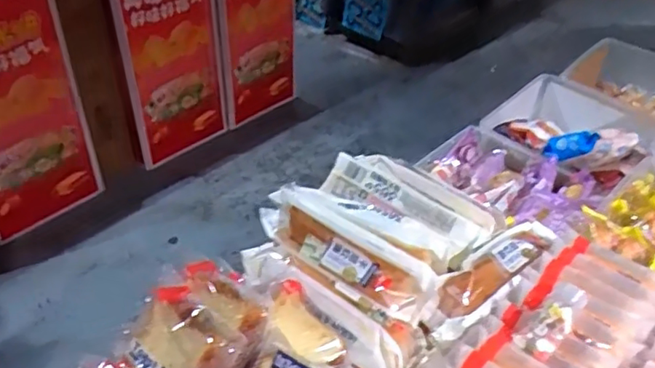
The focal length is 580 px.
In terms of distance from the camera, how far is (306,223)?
0.72m

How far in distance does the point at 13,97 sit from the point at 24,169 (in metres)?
0.23

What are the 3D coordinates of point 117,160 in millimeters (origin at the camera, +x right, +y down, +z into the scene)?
(-693, -78, 1922)

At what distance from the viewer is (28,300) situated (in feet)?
5.31

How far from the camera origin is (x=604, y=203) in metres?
0.84

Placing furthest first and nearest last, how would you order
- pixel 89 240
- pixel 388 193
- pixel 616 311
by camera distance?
pixel 89 240 → pixel 388 193 → pixel 616 311

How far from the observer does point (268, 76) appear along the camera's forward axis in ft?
7.12

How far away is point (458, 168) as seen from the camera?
99.1cm

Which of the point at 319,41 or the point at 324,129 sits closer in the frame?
the point at 324,129

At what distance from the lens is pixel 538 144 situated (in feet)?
3.51

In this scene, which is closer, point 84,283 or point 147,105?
point 84,283

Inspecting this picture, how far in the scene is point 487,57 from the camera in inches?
106.41

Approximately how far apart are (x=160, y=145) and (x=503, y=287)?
150.2 centimetres

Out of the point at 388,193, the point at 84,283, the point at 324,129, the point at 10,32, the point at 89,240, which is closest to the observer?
the point at 388,193

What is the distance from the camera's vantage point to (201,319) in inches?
23.39

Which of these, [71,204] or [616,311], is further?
[71,204]

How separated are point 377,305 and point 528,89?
70.9 centimetres

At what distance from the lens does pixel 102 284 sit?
5.295ft

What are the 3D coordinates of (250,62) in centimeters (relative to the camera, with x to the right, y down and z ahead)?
(-27.5, -43.3, 208.2)

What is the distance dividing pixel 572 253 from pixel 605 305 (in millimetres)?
74

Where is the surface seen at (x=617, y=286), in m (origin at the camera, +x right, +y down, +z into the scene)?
(0.323, 0.115, 0.648)

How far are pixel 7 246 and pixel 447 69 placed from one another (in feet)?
6.04

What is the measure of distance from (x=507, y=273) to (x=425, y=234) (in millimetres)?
106
